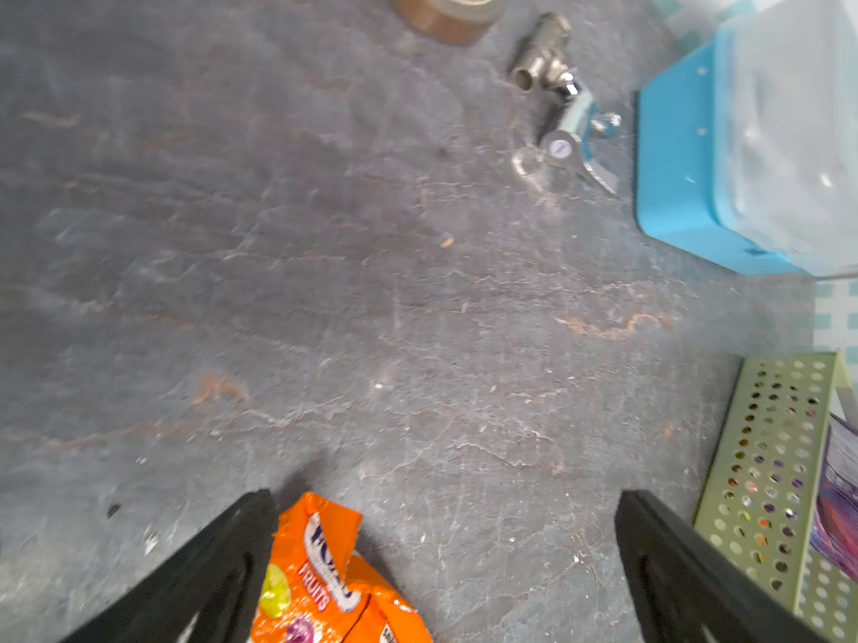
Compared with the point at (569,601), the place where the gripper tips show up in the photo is higher.
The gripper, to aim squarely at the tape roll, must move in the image up.
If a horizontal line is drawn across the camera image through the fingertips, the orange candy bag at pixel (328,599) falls below it.
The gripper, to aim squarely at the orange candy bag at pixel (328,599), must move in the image down.
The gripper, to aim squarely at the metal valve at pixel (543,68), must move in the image up.
